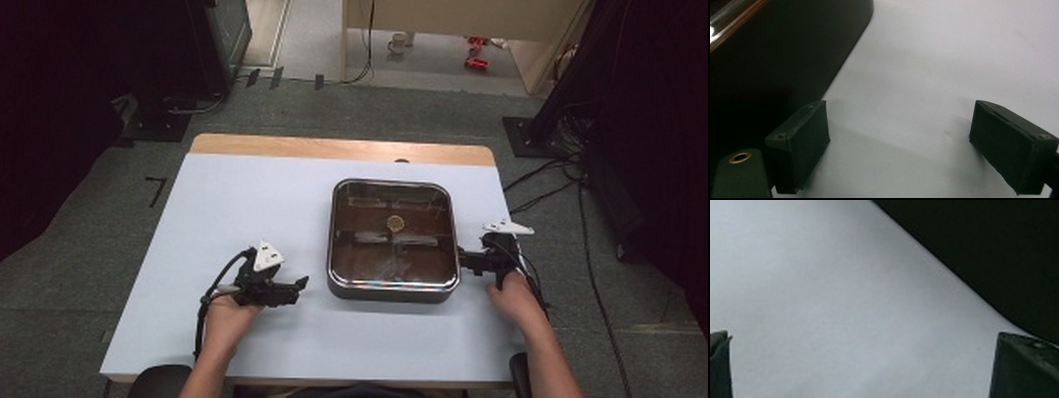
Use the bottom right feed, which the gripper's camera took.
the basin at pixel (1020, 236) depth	0.129 m
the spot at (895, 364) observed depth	0.136 m
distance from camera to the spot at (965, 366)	0.139 m
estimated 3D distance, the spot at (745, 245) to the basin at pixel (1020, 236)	0.103 m
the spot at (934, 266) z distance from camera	0.163 m
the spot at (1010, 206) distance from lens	0.127 m
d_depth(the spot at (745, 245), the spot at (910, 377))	0.023 m
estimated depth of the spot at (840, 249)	0.162 m
